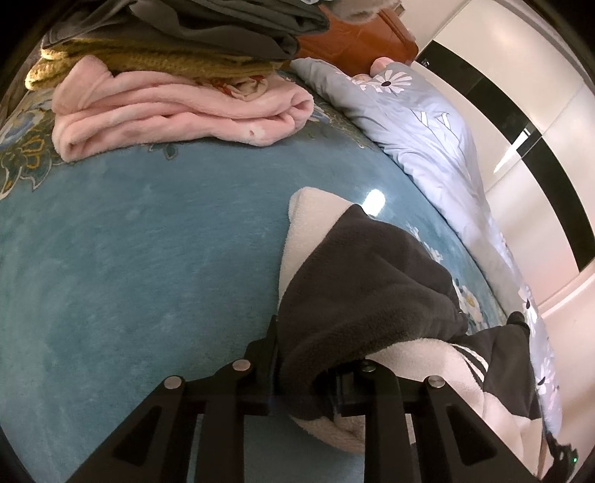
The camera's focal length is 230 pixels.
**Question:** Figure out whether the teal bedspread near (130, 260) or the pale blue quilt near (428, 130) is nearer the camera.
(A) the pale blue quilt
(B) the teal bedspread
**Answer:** B

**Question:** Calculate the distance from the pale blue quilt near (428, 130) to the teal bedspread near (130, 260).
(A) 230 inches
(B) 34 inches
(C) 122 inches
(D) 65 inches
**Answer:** B

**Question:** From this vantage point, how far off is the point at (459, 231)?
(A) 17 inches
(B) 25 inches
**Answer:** A

